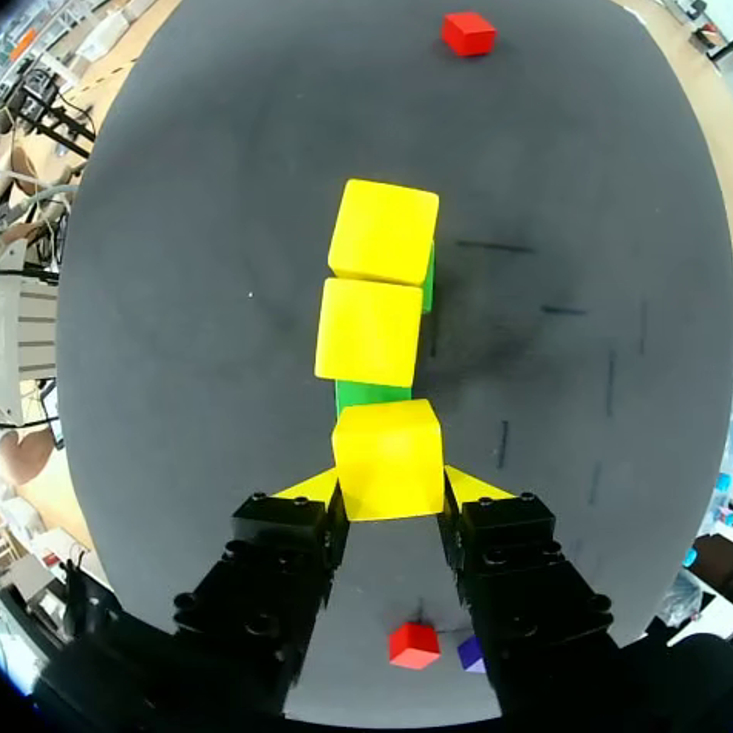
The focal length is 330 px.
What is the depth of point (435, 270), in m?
0.185
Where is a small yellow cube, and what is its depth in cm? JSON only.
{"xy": [370, 321], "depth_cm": 9.5}
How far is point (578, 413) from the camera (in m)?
0.197
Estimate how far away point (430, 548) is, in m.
0.194
